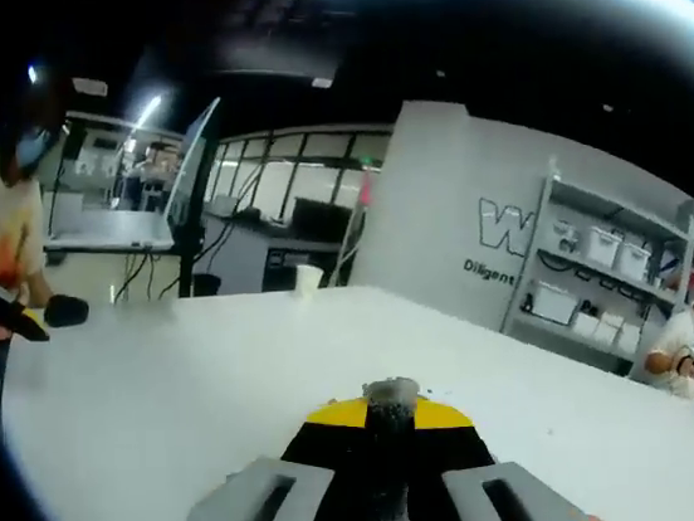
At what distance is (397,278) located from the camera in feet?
8.795

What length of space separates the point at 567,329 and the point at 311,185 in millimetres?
3712

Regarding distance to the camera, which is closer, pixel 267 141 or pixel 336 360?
pixel 336 360

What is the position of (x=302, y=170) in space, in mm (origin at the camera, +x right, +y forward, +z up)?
(-732, 4044, 1429)

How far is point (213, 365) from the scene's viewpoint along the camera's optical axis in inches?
12.54

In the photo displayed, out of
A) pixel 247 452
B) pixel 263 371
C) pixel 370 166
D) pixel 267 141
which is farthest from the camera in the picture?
pixel 267 141

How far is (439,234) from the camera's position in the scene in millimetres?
2522

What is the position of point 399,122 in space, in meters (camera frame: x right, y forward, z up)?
(0.530, 2.619, 1.529)

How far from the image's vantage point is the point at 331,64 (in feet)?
1.151

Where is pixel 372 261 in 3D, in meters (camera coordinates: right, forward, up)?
(0.268, 2.769, -0.007)

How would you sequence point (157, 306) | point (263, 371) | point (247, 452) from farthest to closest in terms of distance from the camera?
point (157, 306)
point (263, 371)
point (247, 452)

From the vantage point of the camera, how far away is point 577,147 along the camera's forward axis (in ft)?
5.787

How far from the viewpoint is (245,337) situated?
42.4 cm

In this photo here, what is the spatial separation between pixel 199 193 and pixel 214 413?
0.473 meters

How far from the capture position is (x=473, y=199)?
2387 millimetres

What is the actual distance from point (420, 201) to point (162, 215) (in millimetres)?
2490

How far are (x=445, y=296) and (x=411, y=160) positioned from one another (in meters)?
1.447

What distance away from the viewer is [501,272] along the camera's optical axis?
2.232m

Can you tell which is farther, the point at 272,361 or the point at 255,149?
the point at 255,149

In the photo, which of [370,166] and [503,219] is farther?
[370,166]

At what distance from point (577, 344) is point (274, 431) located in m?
2.644

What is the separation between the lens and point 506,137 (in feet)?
7.206

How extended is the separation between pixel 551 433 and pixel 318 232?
3068 mm
